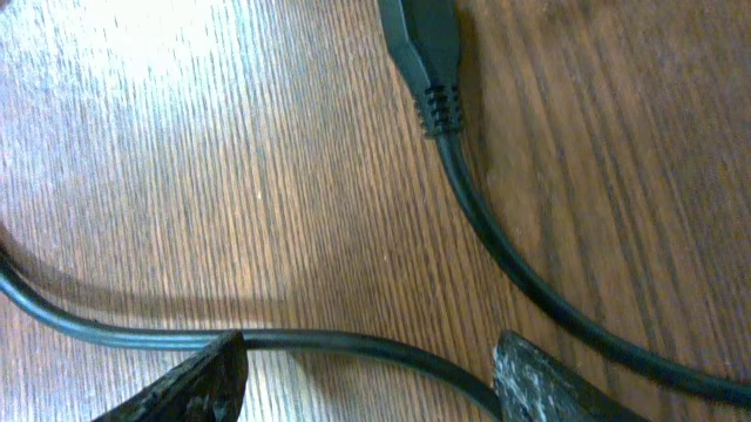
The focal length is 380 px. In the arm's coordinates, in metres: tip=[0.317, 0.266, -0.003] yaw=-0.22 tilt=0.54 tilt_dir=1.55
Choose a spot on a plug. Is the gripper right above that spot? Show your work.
Plug: pixel (420, 22)
Spot straight below the gripper: (375, 340)
Offset right in the picture ≈ 0.011 m
Offset up in the picture ≈ 0.087 m
Picture right, in the arm's axes = (cos(yaw), sin(yaw)) = (cos(-0.22), sin(-0.22)) = (0.976, -0.218)
Picture up, in the arm's axes = (-sin(yaw), cos(yaw)) = (0.218, 0.976)
Move = offset right * picture right + offset up * picture up = 0.011 * (0.976, -0.218) + 0.087 * (0.218, 0.976) = (0.030, 0.083) m
Target = tip + move = (0.317, 0.266) + (0.030, 0.083) = (0.347, 0.349) m
Length of the move = sqrt(0.030^2 + 0.083^2) = 0.088 m
Lined up (within 0.02 m)? 0.088 >= 0.02, so no
